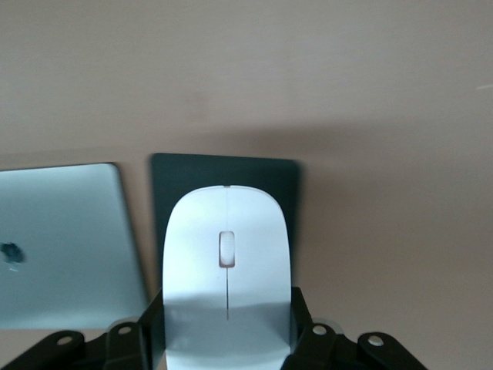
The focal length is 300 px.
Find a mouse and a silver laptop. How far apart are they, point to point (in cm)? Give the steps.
Mouse: pixel (226, 267), depth ≈ 13.6 cm
Silver laptop: pixel (71, 274), depth ≈ 35.7 cm
Difference across the image ≈ 21.5 cm
Depth difference = 35.7 - 13.6 = 22.1 cm
Total distance = sqrt(difference across the image^2 + depth difference^2) = sqrt(21.5^2 + 22.1^2) = 30.8 cm
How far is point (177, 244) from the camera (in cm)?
13.9
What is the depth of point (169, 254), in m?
0.138
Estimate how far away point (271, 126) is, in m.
0.289
